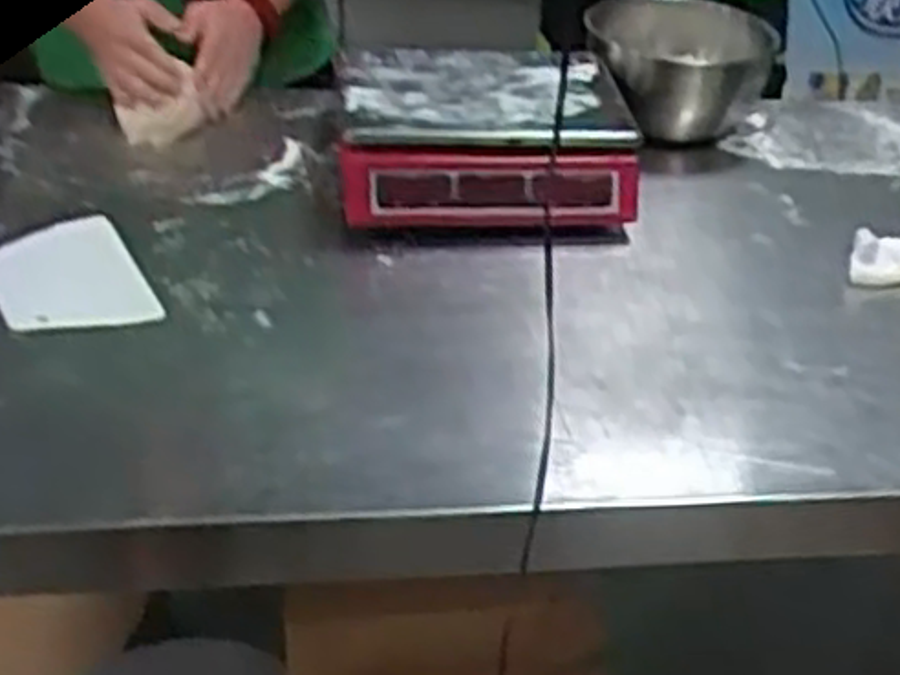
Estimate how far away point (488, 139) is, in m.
1.385
